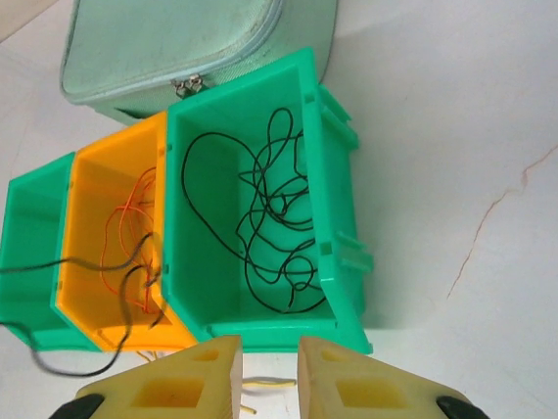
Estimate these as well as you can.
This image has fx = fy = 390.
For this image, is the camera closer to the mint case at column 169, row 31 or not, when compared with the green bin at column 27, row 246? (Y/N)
Y
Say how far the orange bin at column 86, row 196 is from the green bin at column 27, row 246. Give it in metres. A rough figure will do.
0.12 metres
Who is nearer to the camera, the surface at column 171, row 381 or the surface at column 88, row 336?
the surface at column 171, row 381
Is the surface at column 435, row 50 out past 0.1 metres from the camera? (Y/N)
Y
